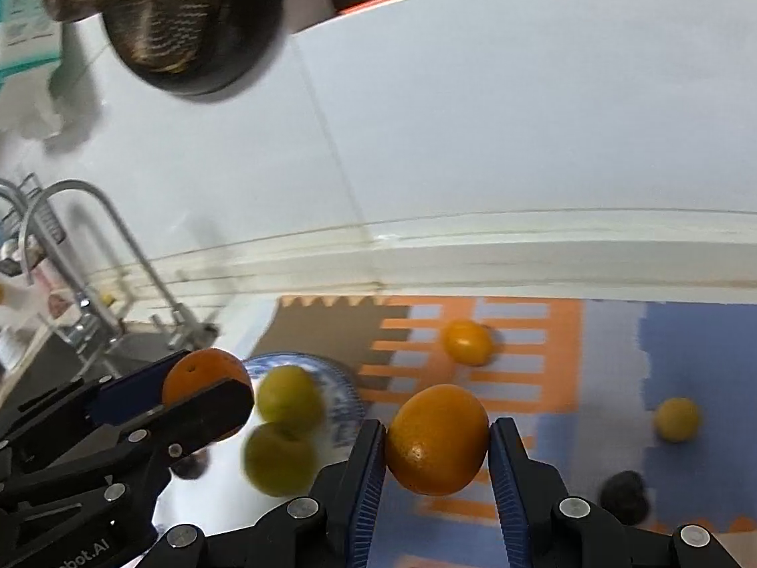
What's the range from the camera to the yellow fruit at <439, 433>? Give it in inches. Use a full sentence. From the lens, the yellow fruit at <439, 433> is about 4.4 in away.
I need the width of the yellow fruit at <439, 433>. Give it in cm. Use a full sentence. The yellow fruit at <439, 433> has a width of 2.9 cm.
